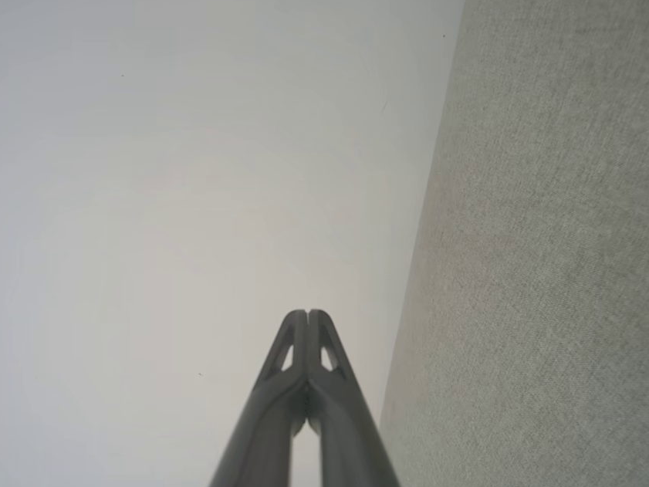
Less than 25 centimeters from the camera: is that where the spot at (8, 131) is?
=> no
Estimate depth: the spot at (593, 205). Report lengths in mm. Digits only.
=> 162
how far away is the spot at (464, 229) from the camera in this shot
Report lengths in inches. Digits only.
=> 11.0
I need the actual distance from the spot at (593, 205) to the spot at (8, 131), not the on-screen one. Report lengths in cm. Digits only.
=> 57.8
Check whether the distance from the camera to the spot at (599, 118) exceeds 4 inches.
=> yes
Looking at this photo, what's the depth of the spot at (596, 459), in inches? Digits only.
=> 6.2
